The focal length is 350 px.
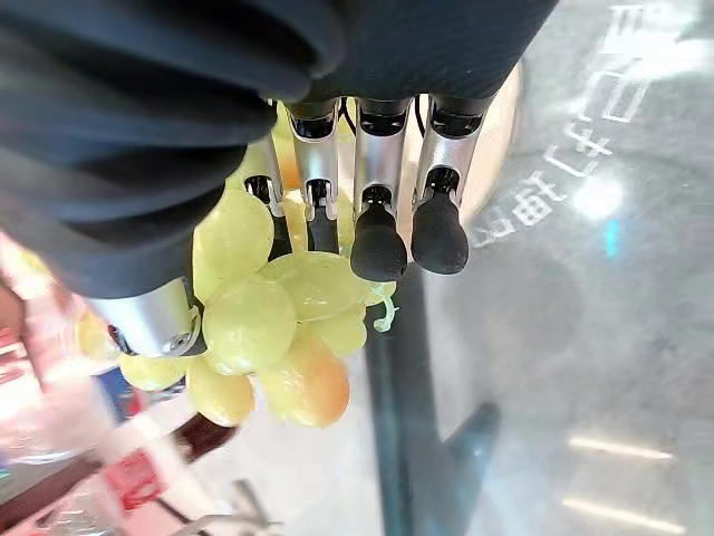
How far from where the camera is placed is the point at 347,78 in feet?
0.245

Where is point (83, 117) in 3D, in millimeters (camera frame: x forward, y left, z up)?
(39, 28, 19)

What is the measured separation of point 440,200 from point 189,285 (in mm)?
86

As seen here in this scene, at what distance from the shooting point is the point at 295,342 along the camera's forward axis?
0.114 metres

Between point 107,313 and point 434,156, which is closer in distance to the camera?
point 107,313

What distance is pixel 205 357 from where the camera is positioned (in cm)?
11.2

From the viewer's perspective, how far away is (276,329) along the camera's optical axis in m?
0.096

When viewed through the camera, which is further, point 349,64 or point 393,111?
point 393,111

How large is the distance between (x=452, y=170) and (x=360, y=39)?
68mm

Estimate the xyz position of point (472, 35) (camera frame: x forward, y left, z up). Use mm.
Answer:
(65, -24, 46)

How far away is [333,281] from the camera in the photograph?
121mm

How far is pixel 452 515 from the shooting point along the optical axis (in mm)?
307

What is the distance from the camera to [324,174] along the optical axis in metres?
0.134

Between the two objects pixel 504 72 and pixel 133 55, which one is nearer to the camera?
pixel 133 55

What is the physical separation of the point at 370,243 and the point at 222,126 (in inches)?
2.53

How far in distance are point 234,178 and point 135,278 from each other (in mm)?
69

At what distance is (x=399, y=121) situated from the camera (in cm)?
11.4

